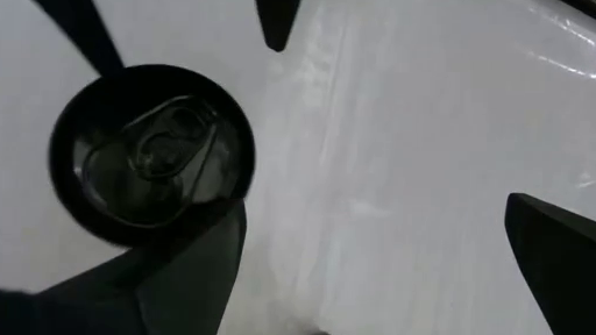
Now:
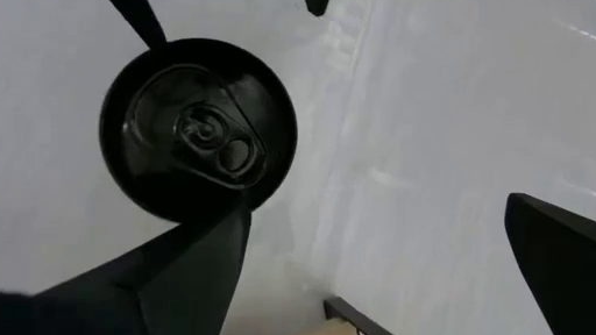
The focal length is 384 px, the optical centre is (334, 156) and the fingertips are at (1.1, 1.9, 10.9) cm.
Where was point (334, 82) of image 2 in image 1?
[310, 115]
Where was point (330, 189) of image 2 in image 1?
[310, 221]
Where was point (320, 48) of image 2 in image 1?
[294, 83]
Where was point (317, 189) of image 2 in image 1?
[297, 222]
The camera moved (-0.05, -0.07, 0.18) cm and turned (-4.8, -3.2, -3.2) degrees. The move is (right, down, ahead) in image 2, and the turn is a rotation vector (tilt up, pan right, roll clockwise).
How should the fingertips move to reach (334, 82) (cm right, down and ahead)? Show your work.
Match in image 1: (310, 115)
Lens distortion: small
Corrected for the turn = (310, 115) rotated by (4.8, 3.2, 3.2) degrees = (335, 82)
Disparity in x = 335 - 334 = 1 px, too small to triangulate
Depth: about 29.3 cm
Right of the camera = (x - centre x) * depth / focal length = (334 - 334) * 29.3 / 384 = 0.0 cm
Down from the camera = (y - centre y) * depth / focal length = (82 - 156) * 29.3 / 384 = -5.6 cm
From the fingertips = (right, down, depth) - fingertips = (0.0, -5.6, 29.3) - (1.1, 1.9, 10.9) = (-1.1, -7.5, 18.4) cm
Between the fingers? no
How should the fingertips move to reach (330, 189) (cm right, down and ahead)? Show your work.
Match in image 1: (310, 221)
Lens distortion: small
Corrected for the turn = (310, 221) rotated by (4.8, 3.2, 3.2) degrees = (329, 187)
Disparity in y = 187 - 189 = -2 px, too small to triangulate
Depth: about 28.2 cm
Right of the camera = (x - centre x) * depth / focal length = (330 - 334) * 28.2 / 384 = -0.3 cm
Down from the camera = (y - centre y) * depth / focal length = (189 - 156) * 28.2 / 384 = 2.4 cm
From the fingertips = (right, down, depth) - fingertips = (-0.3, 2.4, 28.2) - (1.1, 1.9, 10.9) = (-1.4, 0.5, 17.3) cm
Between the fingers? no
